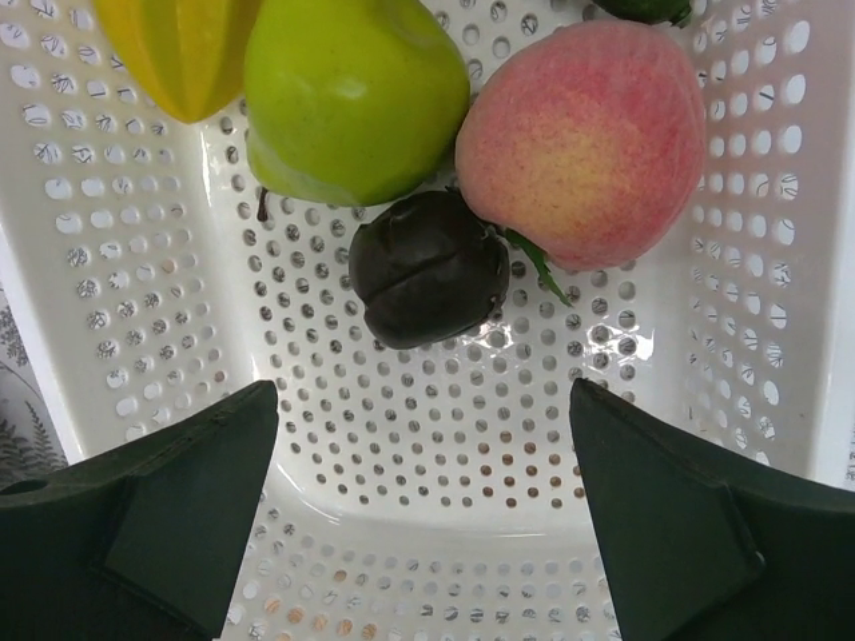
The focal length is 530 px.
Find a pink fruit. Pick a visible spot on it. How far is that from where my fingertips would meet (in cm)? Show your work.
Where the fingertips would meet: pixel (423, 394), depth ≈ 14.9 cm
Pink fruit: pixel (583, 140), depth ≈ 13.2 cm
Forward = object depth - fingertip depth = 13.2 - 14.9 = -1.7 cm
Right of the fingertips ≈ 4.1 cm
Down from the fingertips ≈ -6.6 cm
Straight-line distance = √(forward² + right² + down²) = √((-1.7)² + 4.1² + (-6.6)²) = 8.0 cm
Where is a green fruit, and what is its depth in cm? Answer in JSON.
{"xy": [357, 83], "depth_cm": 14.5}
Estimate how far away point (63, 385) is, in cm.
17.5
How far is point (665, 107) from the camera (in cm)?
13.1
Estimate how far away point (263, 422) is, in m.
0.14
